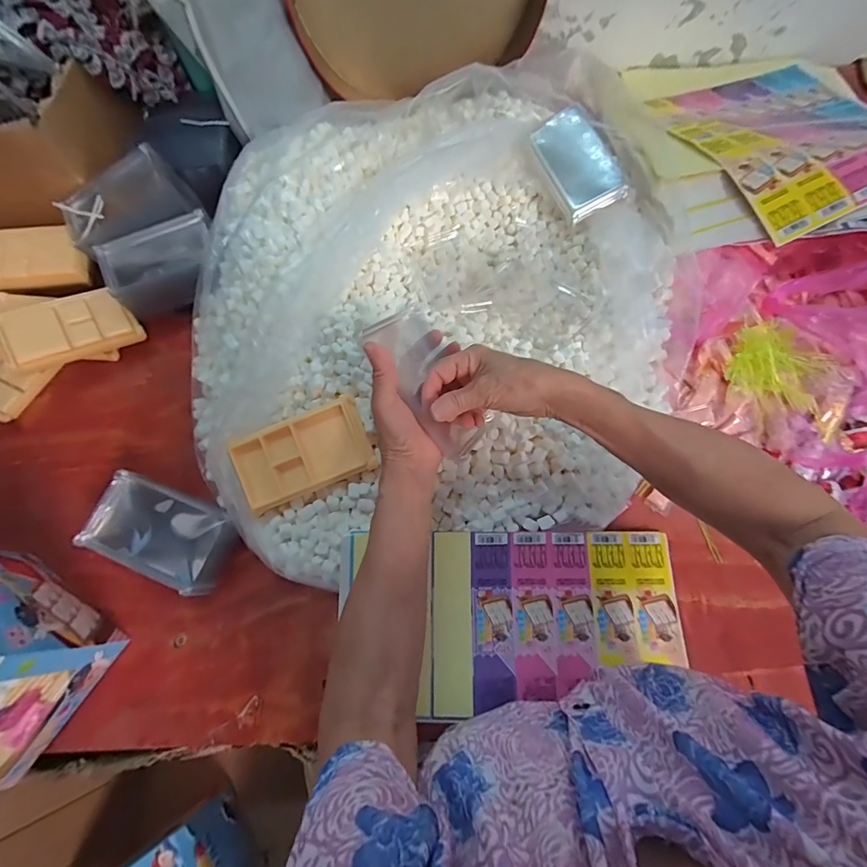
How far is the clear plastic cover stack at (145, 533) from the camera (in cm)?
43.1
